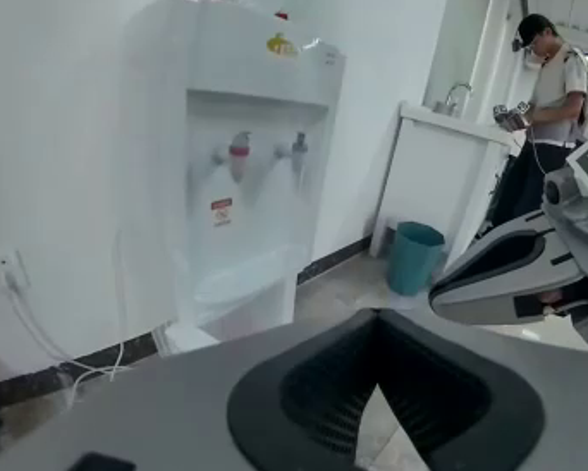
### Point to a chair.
No chair in view, so I can't say.

